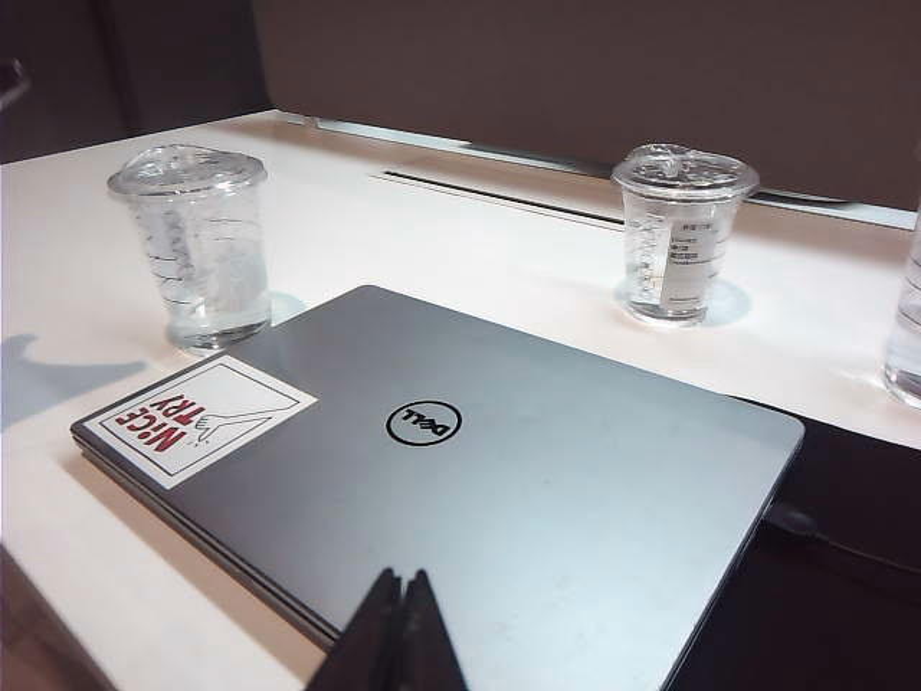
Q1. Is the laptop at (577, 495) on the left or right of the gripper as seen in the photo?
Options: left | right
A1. right

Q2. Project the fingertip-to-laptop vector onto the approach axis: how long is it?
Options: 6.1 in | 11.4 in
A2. 6.1 in

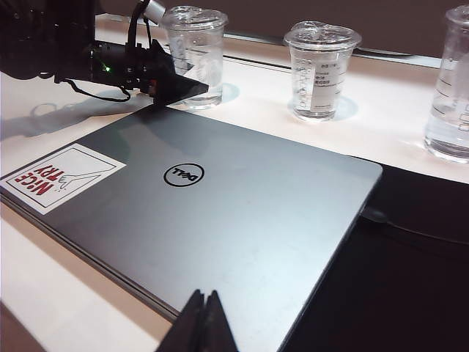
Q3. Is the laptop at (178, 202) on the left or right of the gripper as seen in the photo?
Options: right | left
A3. left

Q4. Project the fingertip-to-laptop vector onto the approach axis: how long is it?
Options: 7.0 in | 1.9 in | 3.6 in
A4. 7.0 in

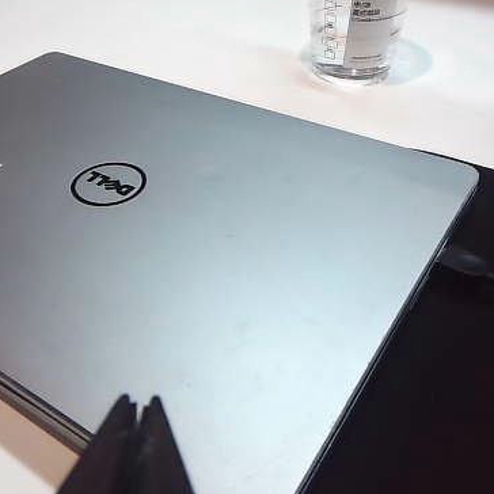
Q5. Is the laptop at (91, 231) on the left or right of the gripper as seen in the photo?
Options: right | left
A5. left

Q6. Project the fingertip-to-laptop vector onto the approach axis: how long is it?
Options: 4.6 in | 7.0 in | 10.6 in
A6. 7.0 in

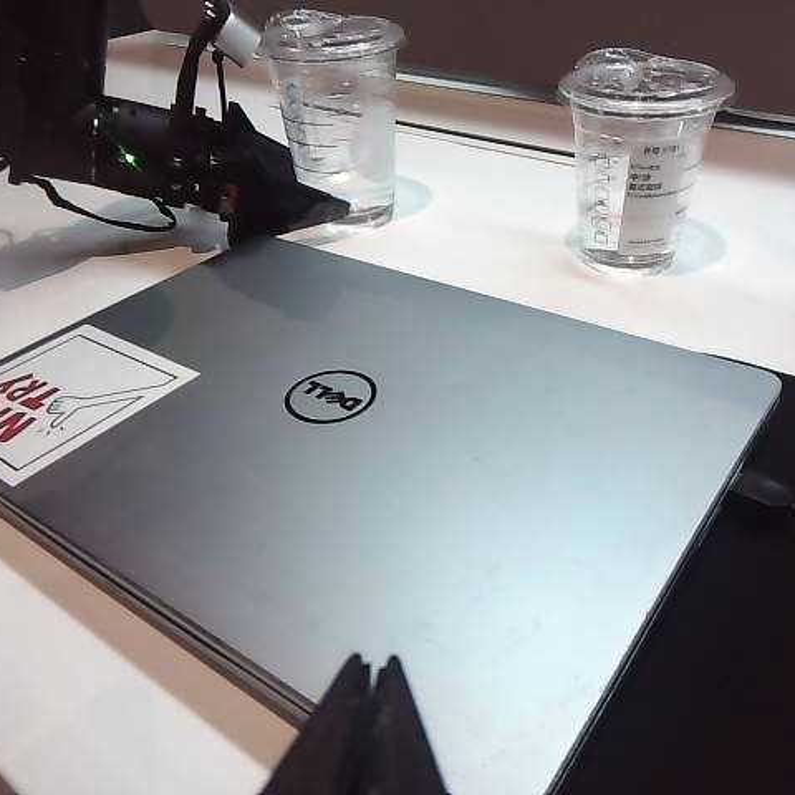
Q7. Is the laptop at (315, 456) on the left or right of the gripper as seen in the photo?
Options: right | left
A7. left

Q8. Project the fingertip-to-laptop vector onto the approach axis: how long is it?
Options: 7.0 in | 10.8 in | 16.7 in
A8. 7.0 in

